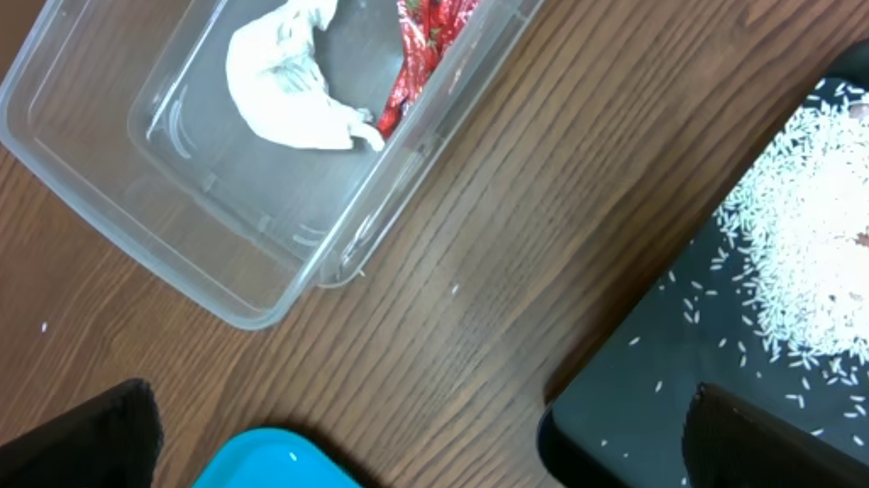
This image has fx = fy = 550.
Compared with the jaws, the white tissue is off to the left.
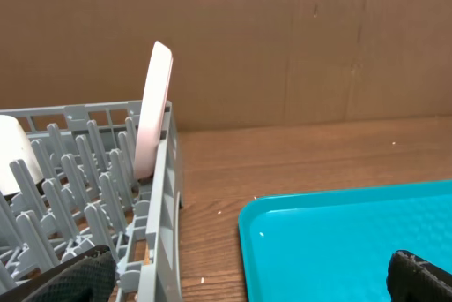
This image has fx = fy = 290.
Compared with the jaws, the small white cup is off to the left.
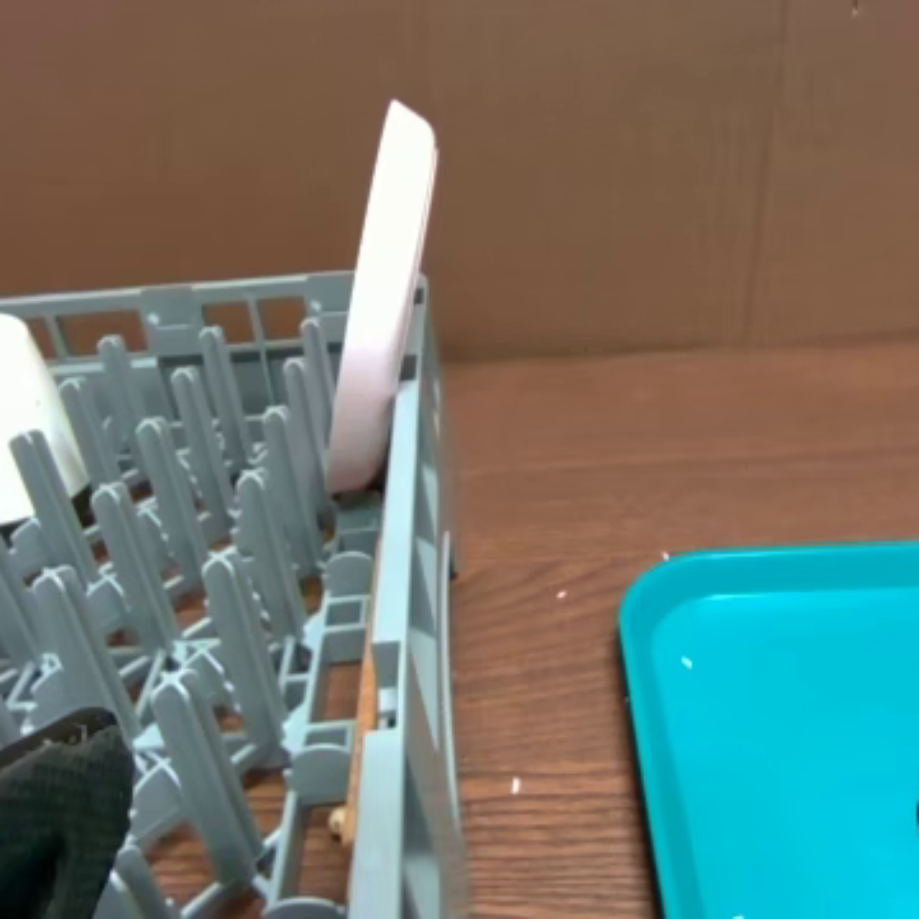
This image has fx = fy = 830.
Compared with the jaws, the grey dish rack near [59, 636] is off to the left.
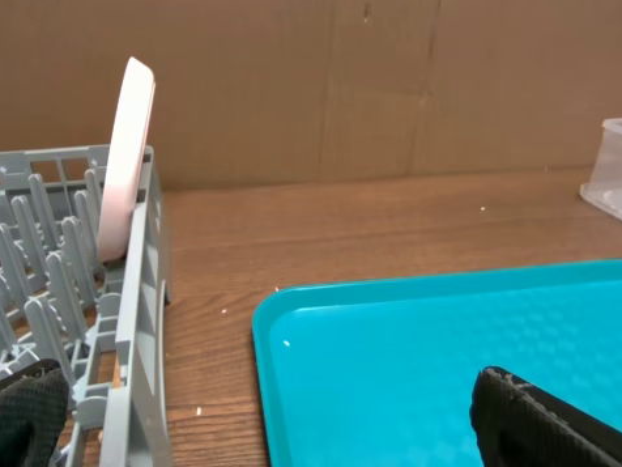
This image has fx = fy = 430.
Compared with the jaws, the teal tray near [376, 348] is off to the right.
